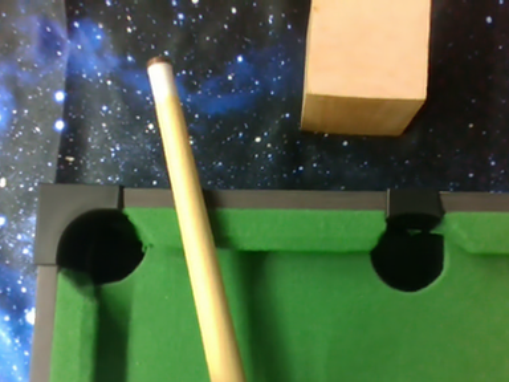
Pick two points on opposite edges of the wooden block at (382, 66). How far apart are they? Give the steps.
Physical size ≈ 5.8 cm
Edges: (305, 63), (427, 69)
Size in pixels = √((427 - 305)² + (69 - 63)²) = 122 px
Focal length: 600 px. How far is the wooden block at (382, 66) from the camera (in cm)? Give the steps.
Depth = focal length × physical size / size in pixels = 600 × 5.8 / 122 = 28.5 cm
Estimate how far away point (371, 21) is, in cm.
29.1
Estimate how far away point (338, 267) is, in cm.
28.1
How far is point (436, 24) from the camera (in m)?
0.35
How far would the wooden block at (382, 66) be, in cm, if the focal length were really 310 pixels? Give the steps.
Depth = focal length × physical size / size in pixels = 310 × 5.8 / 122 = 14.7 cm
